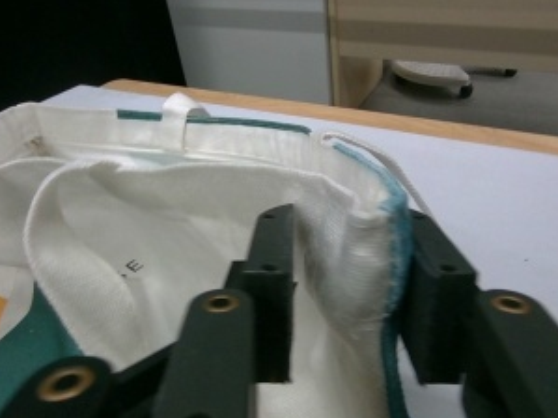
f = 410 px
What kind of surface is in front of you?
It is a white tabletop with a wood-coloured edge.
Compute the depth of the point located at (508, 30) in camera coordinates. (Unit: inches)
48.2 in.
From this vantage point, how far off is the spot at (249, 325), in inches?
2.4 in.
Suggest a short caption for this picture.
Robot gripper at the edge of a white cloth bag
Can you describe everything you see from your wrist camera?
My black gripper fingers are on either side of the edge of a white fabric bag with teal trim. The bag is open and rests on a white table with a wood-coloured edge. Behind the table there are pale furniture panels, a dark area on the left, and part of a wheeled base on a grey floor.
